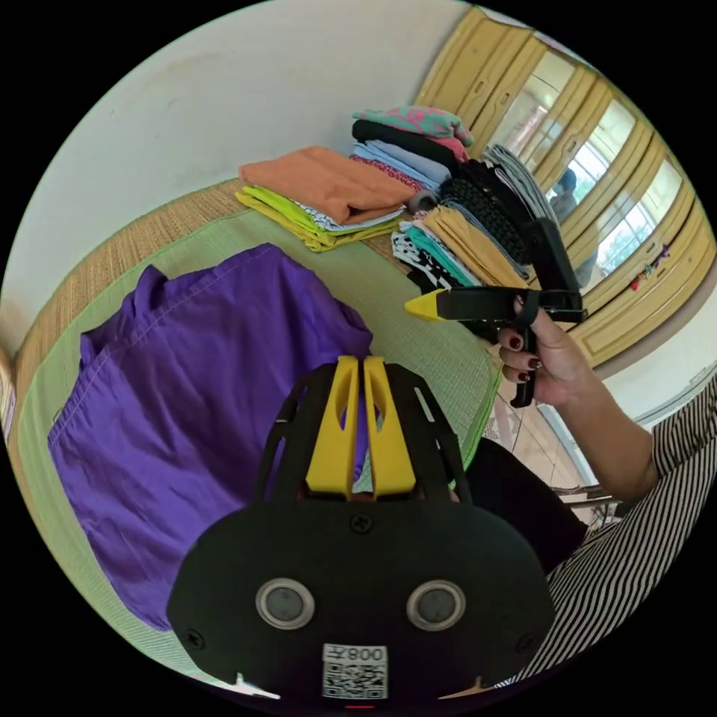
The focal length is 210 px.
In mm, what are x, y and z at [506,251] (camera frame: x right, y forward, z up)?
(493, 543, 380)

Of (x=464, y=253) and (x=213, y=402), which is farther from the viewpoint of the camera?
(x=464, y=253)

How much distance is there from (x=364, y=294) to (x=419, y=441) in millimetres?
366

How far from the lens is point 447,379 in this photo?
361mm

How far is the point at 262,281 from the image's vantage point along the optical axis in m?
0.313

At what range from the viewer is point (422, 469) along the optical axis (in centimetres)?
6.6

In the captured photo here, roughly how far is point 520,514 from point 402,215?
804mm

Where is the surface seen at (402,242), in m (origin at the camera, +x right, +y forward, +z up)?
(0.107, 0.476, 0.310)

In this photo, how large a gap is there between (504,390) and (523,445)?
1.454ft

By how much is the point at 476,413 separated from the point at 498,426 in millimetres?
1044

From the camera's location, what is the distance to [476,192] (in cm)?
49.7

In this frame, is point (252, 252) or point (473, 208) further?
point (473, 208)

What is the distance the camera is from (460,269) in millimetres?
416

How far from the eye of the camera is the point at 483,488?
0.266 meters

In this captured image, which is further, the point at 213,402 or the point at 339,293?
the point at 339,293

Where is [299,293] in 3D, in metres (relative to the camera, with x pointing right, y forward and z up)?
(-0.097, 0.318, 0.113)

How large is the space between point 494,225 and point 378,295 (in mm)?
537

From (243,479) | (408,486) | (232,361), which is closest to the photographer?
(408,486)

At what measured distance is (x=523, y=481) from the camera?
25.4 cm

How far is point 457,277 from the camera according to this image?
42.9cm

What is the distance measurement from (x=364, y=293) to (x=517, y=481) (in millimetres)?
444

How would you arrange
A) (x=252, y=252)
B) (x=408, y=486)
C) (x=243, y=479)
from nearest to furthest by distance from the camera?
(x=408, y=486) → (x=243, y=479) → (x=252, y=252)

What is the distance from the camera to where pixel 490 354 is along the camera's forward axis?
0.427 metres
